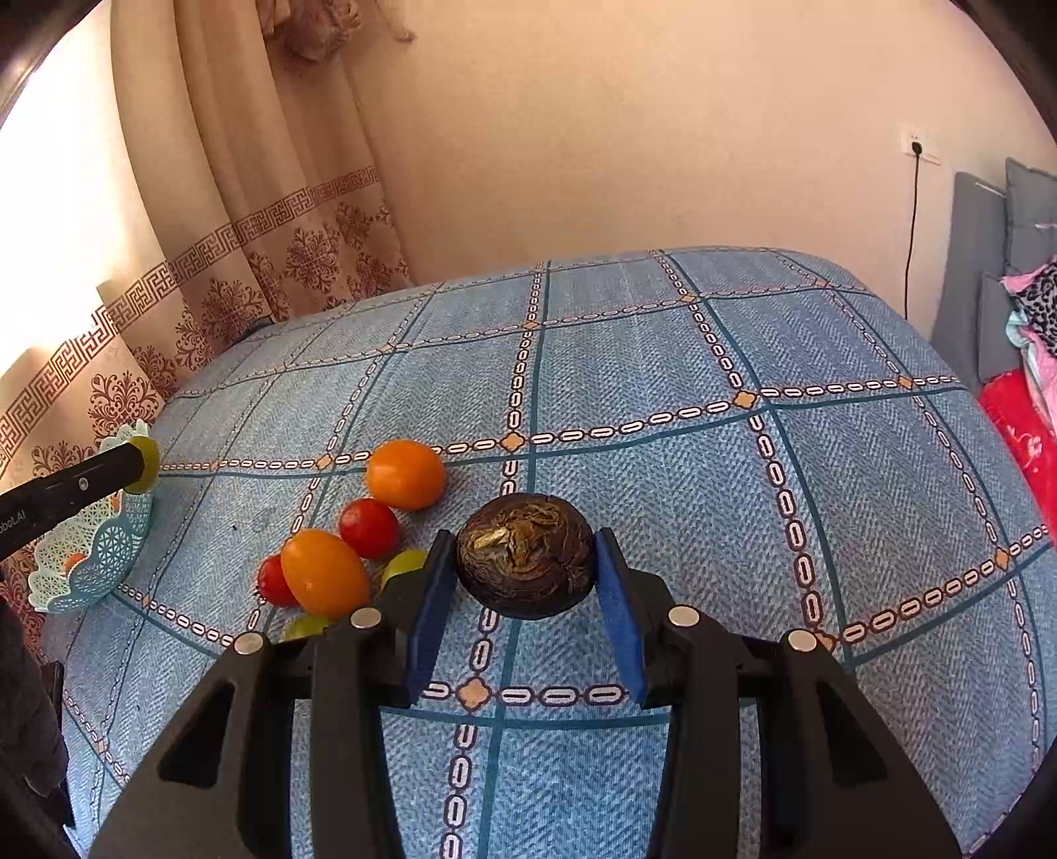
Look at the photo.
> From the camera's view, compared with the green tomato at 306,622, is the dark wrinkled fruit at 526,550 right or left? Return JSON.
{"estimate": "right"}
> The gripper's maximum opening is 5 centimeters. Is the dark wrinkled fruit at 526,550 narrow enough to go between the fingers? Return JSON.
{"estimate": true}
